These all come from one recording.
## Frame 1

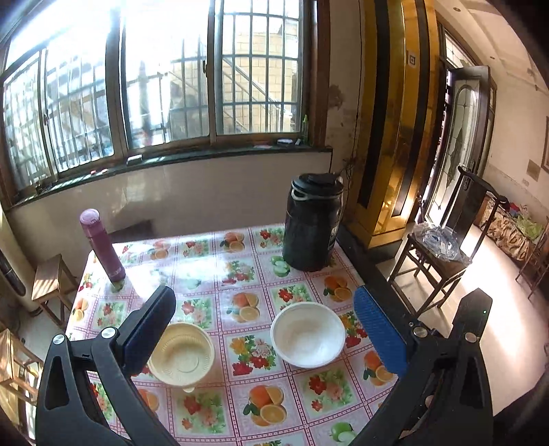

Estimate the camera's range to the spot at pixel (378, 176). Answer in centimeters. 124 cm.
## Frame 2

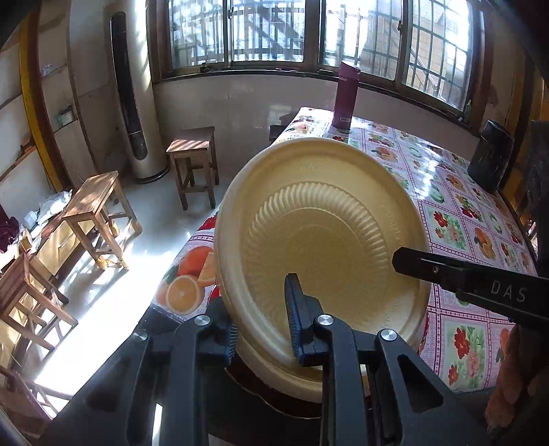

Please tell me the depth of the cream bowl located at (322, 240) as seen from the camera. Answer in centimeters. 15 cm.
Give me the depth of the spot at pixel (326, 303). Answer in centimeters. 13 cm.
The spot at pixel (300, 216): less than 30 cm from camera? Yes.
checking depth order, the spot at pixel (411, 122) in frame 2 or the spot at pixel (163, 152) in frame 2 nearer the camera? The spot at pixel (411, 122) in frame 2.
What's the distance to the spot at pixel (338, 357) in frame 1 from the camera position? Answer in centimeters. 36 cm.
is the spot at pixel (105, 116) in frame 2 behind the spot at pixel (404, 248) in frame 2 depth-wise Yes.
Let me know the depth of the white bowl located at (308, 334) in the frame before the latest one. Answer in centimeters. 41 cm.
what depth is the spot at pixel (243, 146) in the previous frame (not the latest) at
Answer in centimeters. 124 cm.
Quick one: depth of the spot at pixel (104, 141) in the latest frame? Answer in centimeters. 134 cm.
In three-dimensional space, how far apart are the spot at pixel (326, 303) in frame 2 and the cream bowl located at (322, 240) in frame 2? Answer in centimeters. 4 cm.
